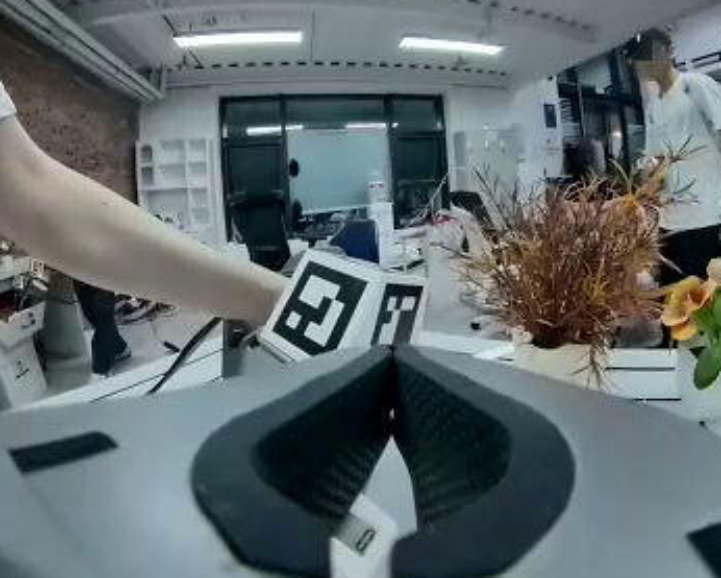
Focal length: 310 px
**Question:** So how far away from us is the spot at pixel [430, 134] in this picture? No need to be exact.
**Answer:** 425 cm

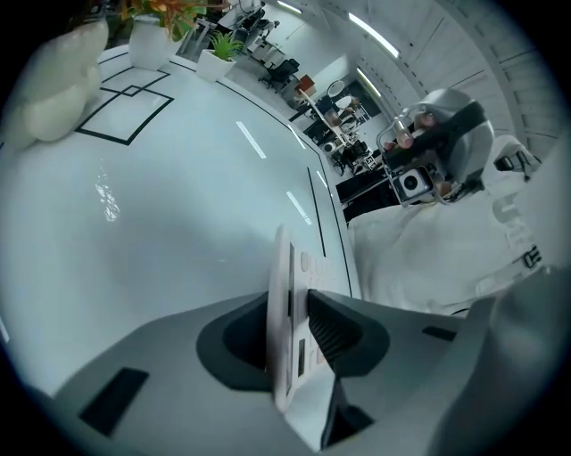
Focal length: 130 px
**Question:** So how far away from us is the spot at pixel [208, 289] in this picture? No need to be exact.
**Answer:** 8 cm

